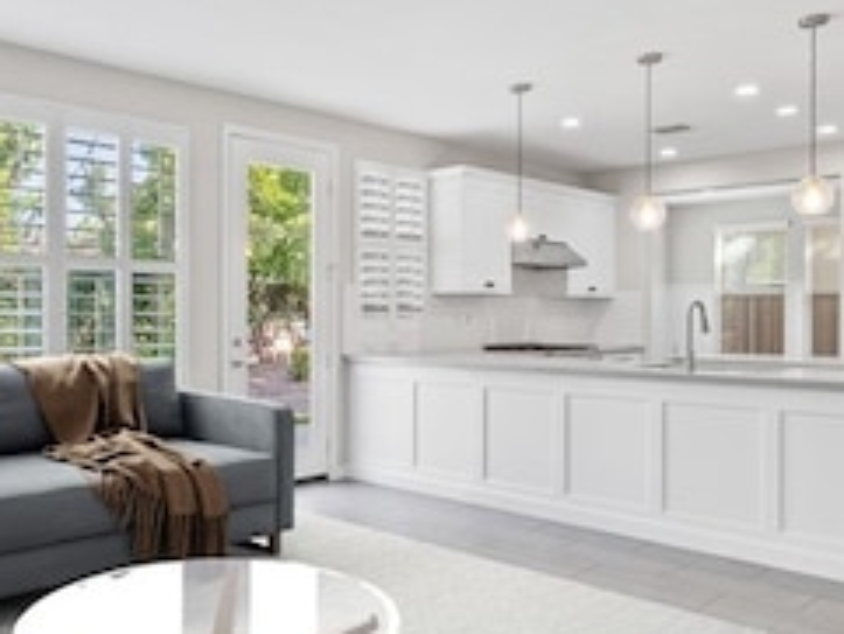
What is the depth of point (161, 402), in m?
4.645
